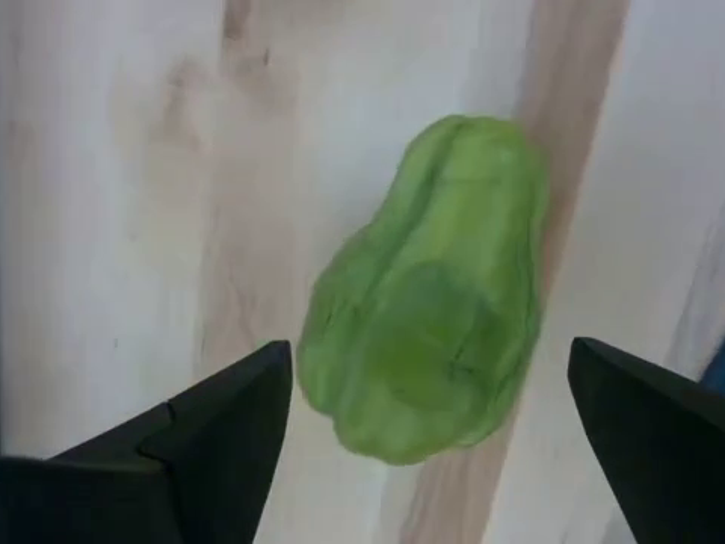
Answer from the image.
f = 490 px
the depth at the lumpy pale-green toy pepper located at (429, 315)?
4.8 inches
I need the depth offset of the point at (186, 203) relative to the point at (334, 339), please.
2.3 inches
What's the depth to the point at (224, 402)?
3.0 inches
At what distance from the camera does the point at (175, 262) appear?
7.8 inches
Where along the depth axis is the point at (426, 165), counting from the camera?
5.3 inches
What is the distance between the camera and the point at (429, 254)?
4.9 inches
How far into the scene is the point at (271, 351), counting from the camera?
3.9 inches
